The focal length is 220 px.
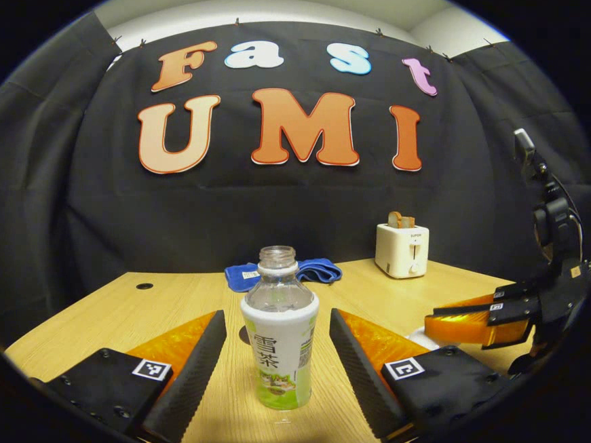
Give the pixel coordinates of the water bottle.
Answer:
(278, 344)

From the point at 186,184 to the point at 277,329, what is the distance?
1.955 ft

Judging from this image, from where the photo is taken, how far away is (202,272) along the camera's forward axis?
0.64 metres

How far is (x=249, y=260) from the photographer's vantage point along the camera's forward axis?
2.157 feet

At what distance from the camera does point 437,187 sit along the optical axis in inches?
29.13

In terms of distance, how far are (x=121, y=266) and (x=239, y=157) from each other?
60.7 centimetres

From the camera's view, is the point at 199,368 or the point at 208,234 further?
the point at 208,234

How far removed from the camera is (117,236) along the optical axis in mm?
561

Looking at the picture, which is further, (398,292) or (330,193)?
(330,193)

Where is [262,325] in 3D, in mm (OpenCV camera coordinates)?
(-21, 80, 130)

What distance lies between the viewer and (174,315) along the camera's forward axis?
0.36 metres

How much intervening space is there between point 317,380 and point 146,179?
73.0 centimetres

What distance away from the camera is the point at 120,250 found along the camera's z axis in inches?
22.43

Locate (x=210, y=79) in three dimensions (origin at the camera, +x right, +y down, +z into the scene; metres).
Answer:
(-0.288, -0.582, 0.573)

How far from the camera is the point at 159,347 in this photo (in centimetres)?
7.7

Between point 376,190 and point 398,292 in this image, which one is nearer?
point 398,292

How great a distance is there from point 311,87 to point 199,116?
0.39 m

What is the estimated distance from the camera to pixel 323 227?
69.0 centimetres
